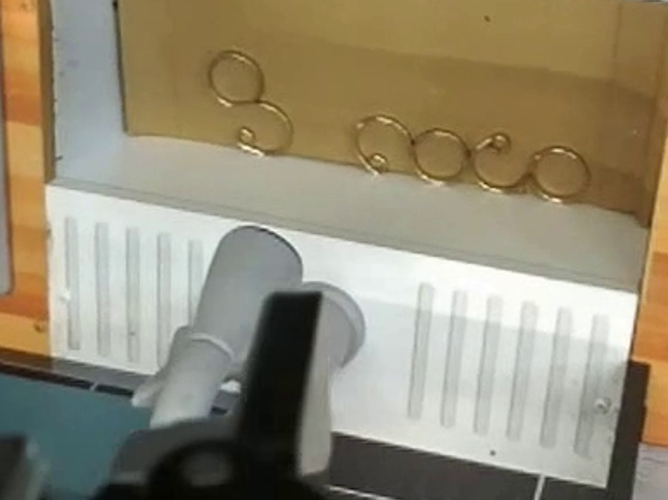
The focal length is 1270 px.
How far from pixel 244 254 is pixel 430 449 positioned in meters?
0.15

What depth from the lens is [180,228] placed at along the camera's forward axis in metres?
0.72

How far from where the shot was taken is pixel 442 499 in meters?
0.67

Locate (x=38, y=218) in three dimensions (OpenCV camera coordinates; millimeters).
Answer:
(-168, -19, 752)

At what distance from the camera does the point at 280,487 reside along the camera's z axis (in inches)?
4.52

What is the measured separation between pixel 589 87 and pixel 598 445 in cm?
20.7

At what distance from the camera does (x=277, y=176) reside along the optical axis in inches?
30.50

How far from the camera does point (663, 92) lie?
68.2 centimetres

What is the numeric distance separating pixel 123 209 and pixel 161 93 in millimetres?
118

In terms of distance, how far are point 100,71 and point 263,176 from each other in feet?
0.38

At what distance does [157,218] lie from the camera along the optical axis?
2.375 ft

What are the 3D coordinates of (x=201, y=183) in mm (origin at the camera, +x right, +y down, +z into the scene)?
(-77, -40, 758)

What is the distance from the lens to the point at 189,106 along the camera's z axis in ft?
2.68

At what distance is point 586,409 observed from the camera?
26.10 inches

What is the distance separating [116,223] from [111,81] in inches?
4.39

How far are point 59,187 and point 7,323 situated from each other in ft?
0.32

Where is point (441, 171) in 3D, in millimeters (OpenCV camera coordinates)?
(67, -49, 777)

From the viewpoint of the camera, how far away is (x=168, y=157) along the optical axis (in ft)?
2.60
